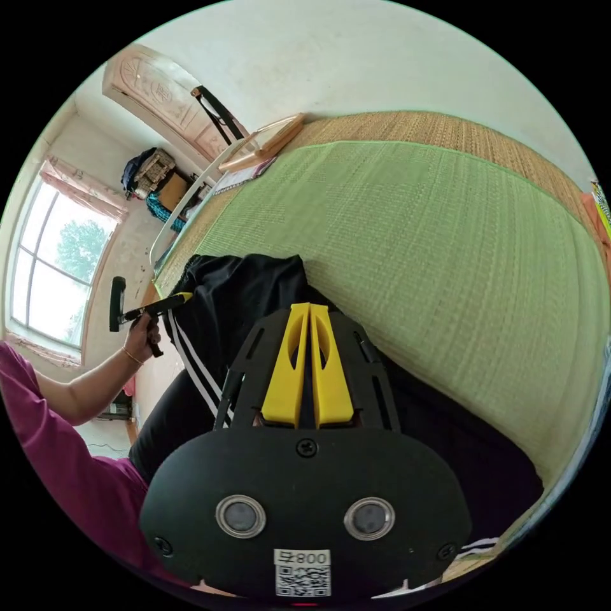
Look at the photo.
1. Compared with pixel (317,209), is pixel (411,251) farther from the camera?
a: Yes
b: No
b
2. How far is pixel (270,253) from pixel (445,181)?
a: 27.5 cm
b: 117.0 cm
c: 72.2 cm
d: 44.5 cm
d
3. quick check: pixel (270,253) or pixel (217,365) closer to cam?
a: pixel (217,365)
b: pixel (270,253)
a
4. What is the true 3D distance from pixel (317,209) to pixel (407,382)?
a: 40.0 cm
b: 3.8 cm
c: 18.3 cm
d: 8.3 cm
a
